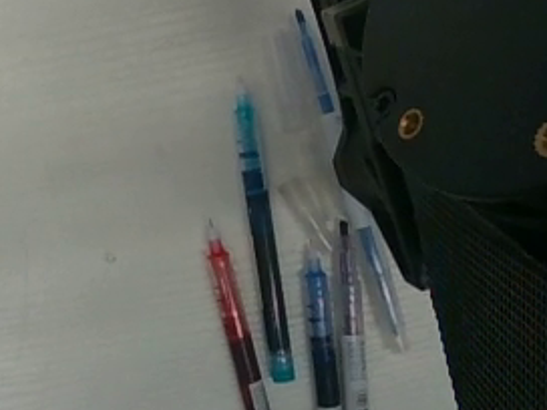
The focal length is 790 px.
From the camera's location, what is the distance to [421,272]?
0.24 m

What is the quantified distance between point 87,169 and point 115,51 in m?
0.05

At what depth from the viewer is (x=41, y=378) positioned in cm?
31.5

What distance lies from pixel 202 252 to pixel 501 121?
24.4 cm

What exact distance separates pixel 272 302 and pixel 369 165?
0.08 meters

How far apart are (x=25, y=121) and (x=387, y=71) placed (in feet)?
0.77

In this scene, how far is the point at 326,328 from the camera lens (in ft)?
1.08

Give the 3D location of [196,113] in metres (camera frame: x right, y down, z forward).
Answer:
(-0.032, -0.038, 0.318)

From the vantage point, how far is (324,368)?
1.072ft

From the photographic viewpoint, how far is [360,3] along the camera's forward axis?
0.19 metres

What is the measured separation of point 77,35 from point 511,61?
9.92 inches

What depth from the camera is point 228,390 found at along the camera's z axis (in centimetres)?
32.7

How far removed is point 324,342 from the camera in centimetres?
32.7

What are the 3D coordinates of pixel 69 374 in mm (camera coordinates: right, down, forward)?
(-81, 67, 317)

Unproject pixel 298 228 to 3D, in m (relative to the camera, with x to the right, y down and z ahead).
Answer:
(0.010, 0.009, 0.327)

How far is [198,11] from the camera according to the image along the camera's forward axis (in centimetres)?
31.6

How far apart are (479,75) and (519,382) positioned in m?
0.04

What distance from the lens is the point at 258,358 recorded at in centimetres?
32.8
